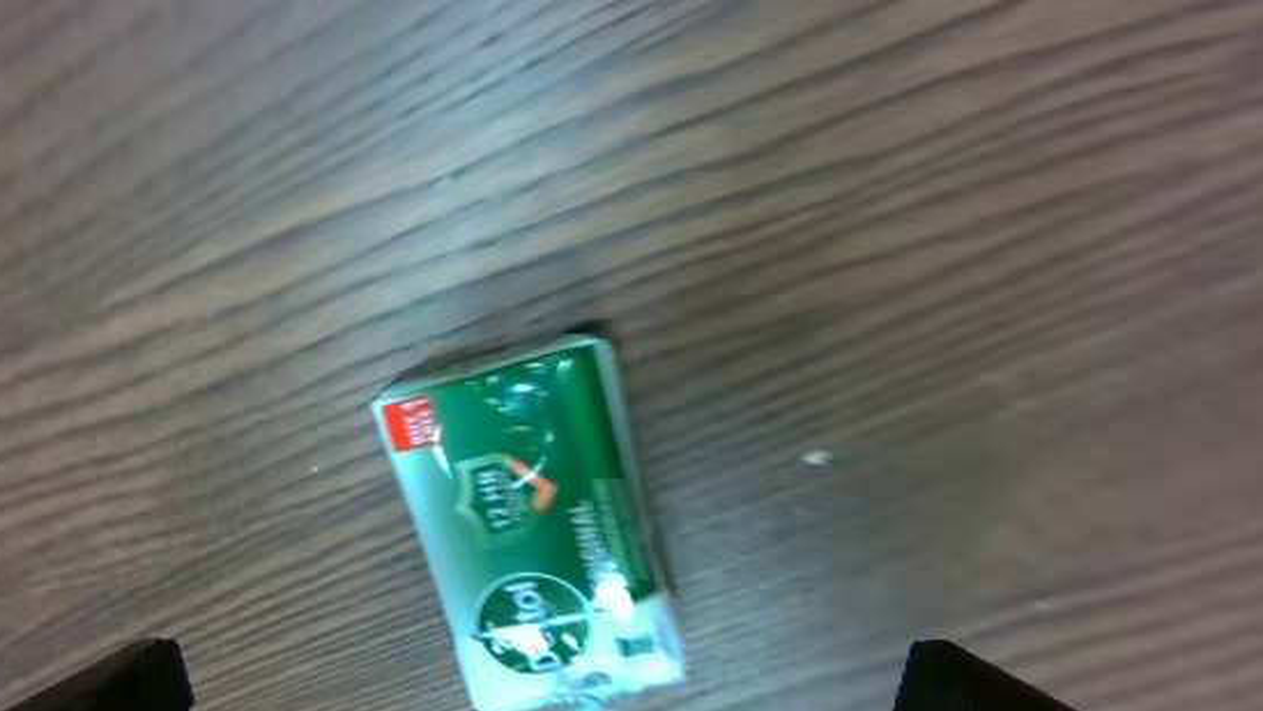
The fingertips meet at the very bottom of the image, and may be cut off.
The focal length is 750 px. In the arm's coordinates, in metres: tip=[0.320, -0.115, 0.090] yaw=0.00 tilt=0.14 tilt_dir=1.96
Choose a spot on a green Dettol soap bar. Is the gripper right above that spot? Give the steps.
Green Dettol soap bar: pixel (504, 436)
Spot straight below the gripper: (550, 471)
Offset right in the picture ≈ -0.010 m
Offset up in the picture ≈ 0.008 m
Picture right, in the arm's axes = (cos(yaw), sin(yaw)) = (cos(0.00), sin(0.00)) = (1.000, 0.000)
Picture up, in the arm's axes = (-sin(yaw), cos(yaw)) = (0.000, 1.000)
Move = offset right · picture right + offset up · picture up = -0.010 · (1.000, 0.000) + 0.008 · (0.000, 1.000) = (-0.010, 0.008) m
Goal = tip + move = (0.320, -0.115) + (-0.010, 0.008) = (0.310, -0.107) m
Length of the move = √((-0.010)² + 0.008²) = 0.013 m
Lined up (within 0.02 m)? 0.013 < 0.02, so yes
